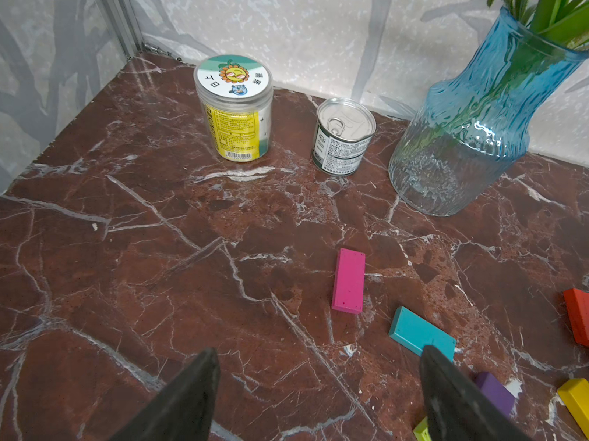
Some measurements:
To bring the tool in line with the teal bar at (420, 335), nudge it right.
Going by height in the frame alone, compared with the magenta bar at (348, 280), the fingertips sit lower.
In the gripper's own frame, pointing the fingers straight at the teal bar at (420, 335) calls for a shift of 10.0 centimeters right and 11.7 centimeters down.
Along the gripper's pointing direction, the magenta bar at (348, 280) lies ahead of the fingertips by 14.0 centimeters.
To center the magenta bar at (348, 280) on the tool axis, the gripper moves 3.1 centimeters right and 8.1 centimeters down.
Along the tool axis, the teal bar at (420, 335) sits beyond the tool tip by 10.6 centimeters.
